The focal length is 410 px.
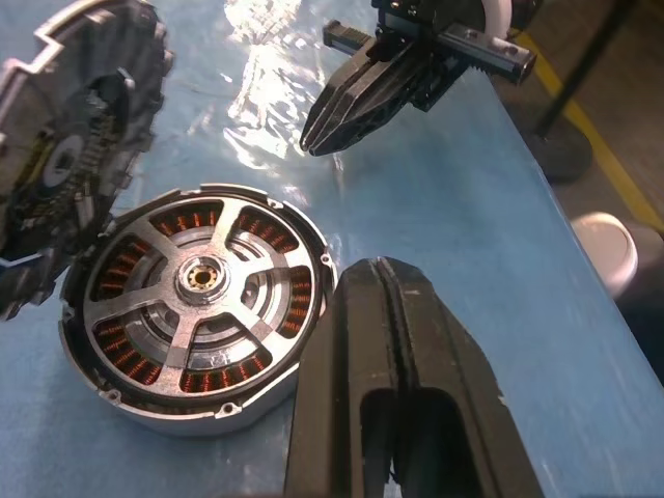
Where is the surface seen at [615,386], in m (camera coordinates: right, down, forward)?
(0.121, 0.058, 0.172)

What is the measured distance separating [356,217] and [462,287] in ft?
0.207

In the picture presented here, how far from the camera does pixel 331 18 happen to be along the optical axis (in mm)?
337

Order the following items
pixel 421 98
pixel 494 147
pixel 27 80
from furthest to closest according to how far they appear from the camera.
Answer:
pixel 494 147 → pixel 421 98 → pixel 27 80

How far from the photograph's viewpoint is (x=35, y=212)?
101 mm

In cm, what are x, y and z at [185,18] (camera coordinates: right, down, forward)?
(-11.4, -18.1, 31.1)

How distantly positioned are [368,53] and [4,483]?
0.219 m

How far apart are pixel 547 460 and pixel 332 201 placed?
147 millimetres

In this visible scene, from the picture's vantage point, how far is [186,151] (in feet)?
0.744

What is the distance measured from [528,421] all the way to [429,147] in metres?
0.161

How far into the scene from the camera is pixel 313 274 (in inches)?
6.06

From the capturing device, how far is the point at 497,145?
261 mm

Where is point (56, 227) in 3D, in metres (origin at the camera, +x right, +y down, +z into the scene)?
(-0.079, -0.007, 0.116)

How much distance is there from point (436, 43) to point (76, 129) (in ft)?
0.499

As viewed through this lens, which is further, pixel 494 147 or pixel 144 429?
pixel 494 147

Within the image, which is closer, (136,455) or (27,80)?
(27,80)

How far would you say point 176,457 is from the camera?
0.140 metres

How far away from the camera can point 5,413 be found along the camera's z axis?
14.2cm

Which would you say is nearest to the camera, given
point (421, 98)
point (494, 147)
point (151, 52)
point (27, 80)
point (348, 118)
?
point (27, 80)

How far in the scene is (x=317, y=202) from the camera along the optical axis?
215 mm

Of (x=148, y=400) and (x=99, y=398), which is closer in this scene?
(x=148, y=400)

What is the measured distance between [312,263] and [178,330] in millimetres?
54

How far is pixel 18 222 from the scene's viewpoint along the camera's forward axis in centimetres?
9.6
